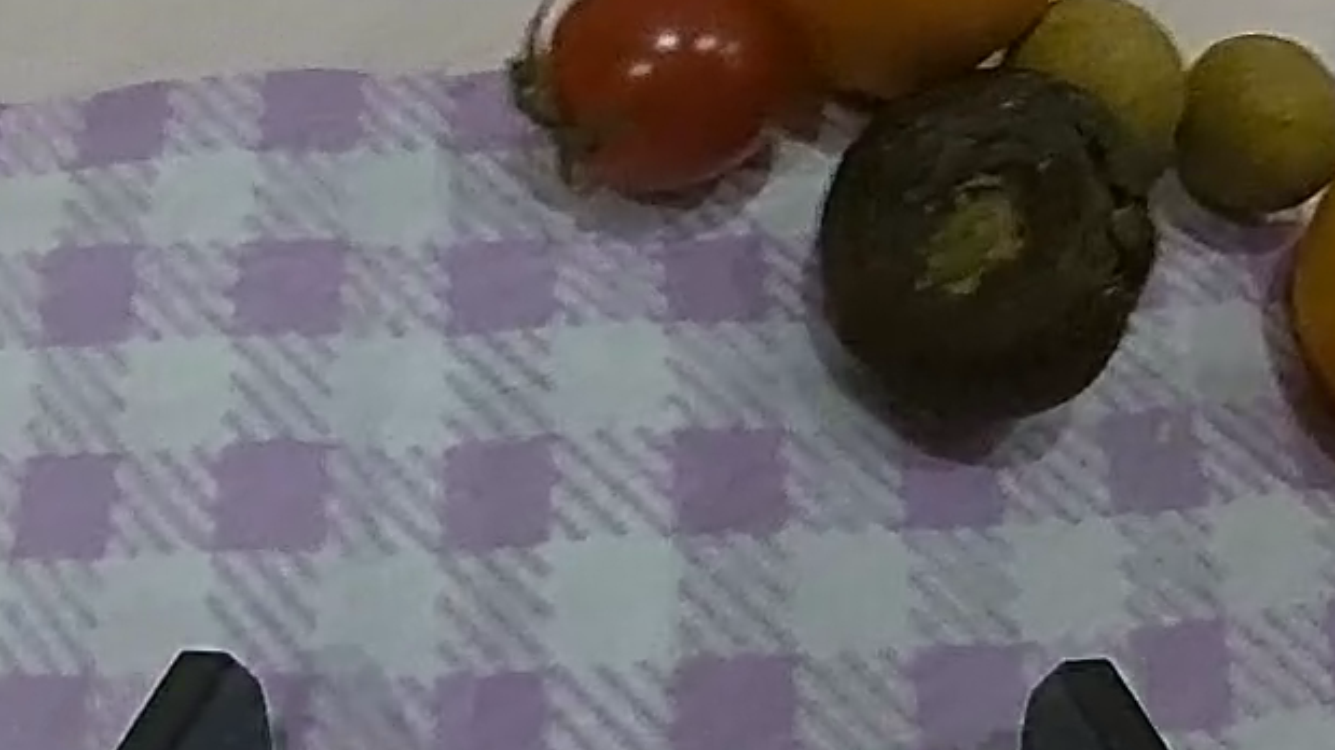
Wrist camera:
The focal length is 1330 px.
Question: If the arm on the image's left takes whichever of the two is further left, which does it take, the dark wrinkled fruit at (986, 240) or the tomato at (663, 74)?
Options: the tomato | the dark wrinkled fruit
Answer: the tomato

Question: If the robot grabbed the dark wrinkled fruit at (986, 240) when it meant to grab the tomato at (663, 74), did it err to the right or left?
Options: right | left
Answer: right

